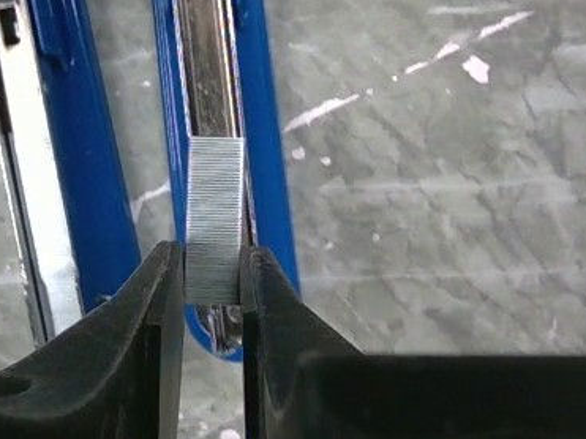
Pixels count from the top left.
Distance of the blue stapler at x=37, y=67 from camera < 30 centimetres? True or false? True.
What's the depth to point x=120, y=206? 21.0 centimetres.
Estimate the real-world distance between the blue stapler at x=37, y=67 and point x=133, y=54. 3.5 centimetres.
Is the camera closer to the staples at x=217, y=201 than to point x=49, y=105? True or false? True.
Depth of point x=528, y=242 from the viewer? 22.2 centimetres.
